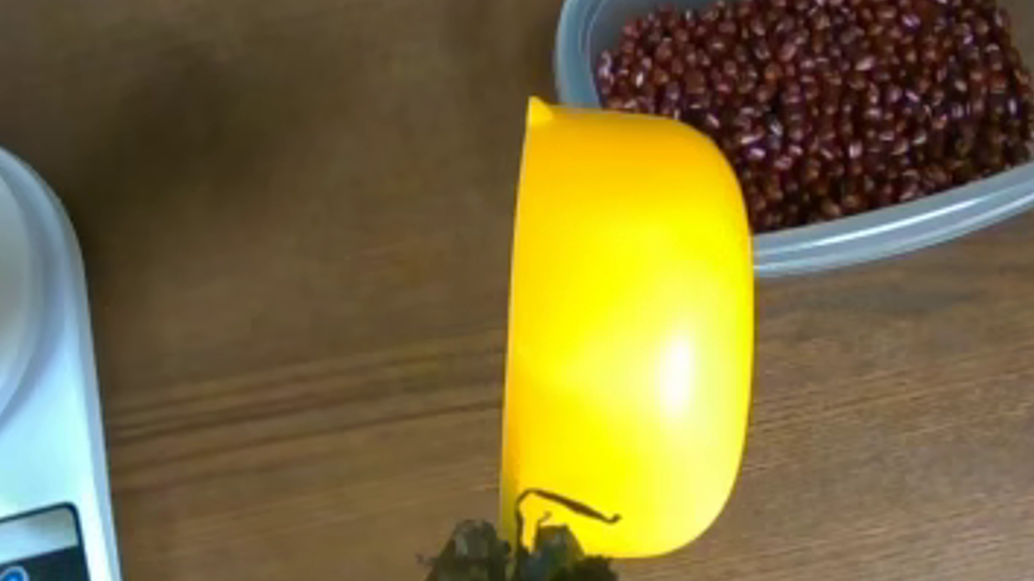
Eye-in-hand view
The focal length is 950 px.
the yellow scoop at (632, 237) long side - 50 mm
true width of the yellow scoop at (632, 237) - 26 mm
